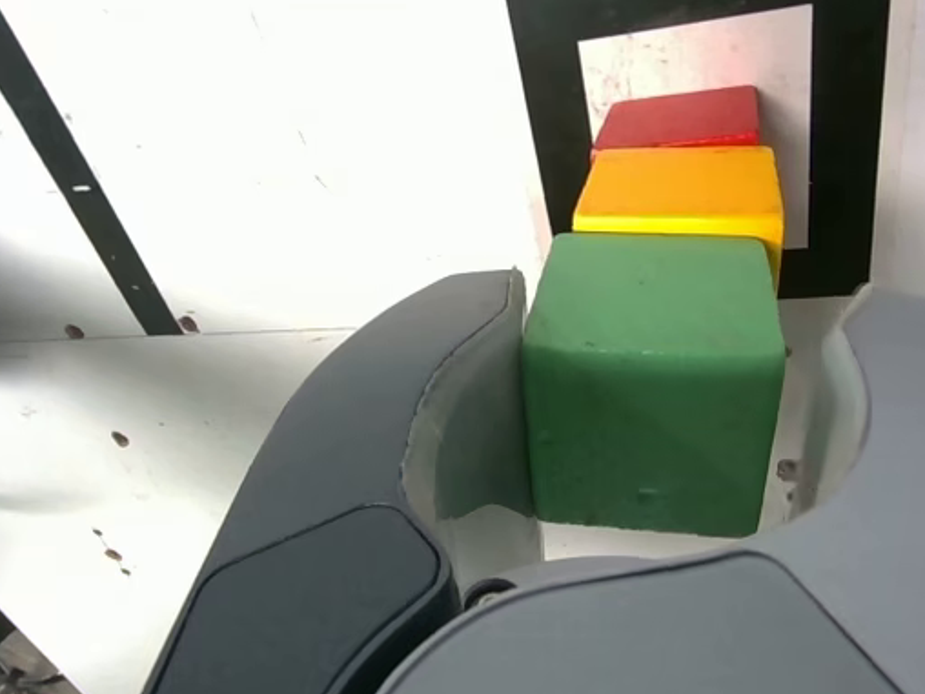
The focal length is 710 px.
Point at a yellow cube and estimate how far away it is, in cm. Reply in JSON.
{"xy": [694, 192], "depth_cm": 14.7}
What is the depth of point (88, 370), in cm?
33.4
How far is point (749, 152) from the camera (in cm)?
16.0
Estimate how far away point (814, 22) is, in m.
0.182
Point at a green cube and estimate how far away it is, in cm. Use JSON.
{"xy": [654, 350], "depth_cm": 10.9}
